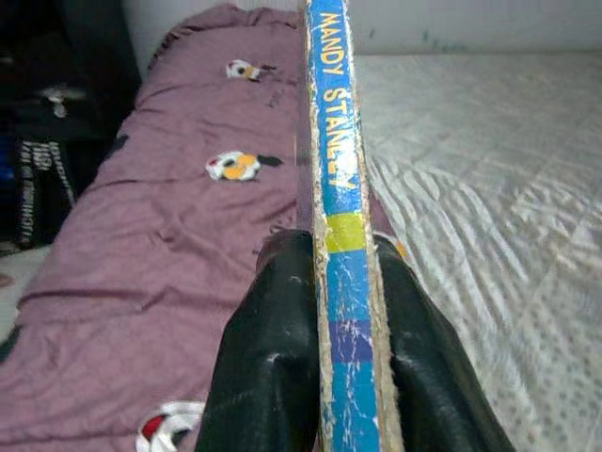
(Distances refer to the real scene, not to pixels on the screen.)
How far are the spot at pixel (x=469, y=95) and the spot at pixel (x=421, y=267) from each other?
69.7 cm
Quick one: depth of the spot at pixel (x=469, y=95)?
102.4 cm
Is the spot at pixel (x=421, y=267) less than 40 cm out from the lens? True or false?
false
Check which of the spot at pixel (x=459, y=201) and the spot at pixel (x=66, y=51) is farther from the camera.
the spot at pixel (x=66, y=51)
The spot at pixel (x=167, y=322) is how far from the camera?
43.3 cm
